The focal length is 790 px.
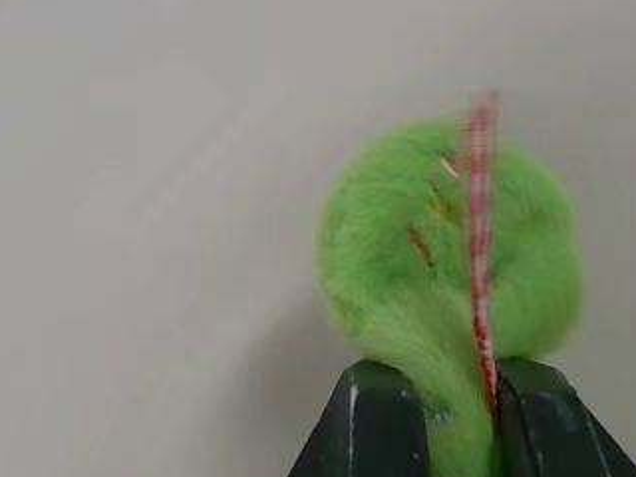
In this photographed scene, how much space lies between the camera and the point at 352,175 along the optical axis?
107 millimetres

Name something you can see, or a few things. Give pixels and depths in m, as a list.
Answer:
- green pull tag (446,239): 0.098 m

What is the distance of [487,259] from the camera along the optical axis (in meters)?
0.098

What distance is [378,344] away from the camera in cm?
9.0

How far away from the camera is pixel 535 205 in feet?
0.337

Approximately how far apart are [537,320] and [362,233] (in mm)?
25

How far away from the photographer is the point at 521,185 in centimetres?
10.4

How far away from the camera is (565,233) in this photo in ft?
0.340

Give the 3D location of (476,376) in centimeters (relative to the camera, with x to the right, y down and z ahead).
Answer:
(1.8, 1.6, 8.7)

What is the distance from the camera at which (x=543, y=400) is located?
80 millimetres

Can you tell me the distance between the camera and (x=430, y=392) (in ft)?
0.276

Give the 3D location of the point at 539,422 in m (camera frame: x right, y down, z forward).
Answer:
(0.022, 0.018, 0.076)
